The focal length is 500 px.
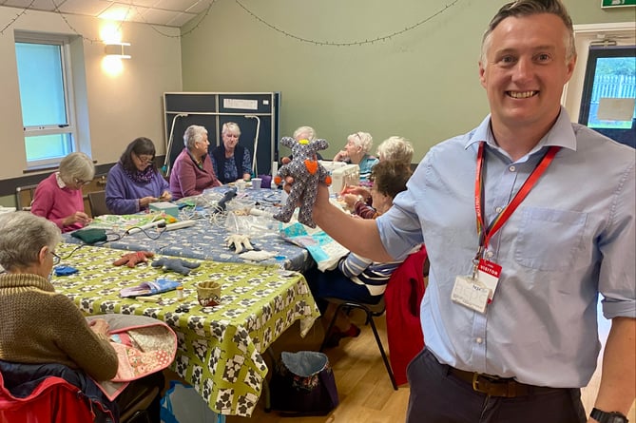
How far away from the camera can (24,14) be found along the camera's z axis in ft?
14.6

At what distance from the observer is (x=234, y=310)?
6.31 feet

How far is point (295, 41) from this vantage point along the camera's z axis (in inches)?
230

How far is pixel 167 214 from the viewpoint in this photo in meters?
3.24

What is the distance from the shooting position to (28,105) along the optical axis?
488 cm

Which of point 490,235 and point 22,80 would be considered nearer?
point 490,235

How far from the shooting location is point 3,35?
4.29 m

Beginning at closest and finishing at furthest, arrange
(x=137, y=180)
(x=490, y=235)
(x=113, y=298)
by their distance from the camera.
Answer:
(x=490, y=235) < (x=113, y=298) < (x=137, y=180)

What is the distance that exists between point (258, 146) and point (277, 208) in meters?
2.52

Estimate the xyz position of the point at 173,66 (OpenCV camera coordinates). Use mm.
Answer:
(-1844, -1856, 6395)

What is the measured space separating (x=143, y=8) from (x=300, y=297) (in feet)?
14.6

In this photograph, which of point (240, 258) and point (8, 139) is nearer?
point (240, 258)

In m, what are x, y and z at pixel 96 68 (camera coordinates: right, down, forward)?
(-2.33, -1.50, 5.28)

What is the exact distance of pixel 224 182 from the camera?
199 inches

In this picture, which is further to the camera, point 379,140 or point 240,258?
point 379,140

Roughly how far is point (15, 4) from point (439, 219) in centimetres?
469

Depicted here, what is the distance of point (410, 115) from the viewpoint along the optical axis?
5.44 metres

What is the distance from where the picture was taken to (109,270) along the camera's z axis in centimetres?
235

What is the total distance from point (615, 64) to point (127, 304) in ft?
14.8

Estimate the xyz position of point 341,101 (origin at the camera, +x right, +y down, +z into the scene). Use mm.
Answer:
(272, -1264, 5746)

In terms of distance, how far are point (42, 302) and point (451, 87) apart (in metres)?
4.56

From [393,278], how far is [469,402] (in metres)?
1.49

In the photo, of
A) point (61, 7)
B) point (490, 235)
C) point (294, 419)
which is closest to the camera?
point (490, 235)
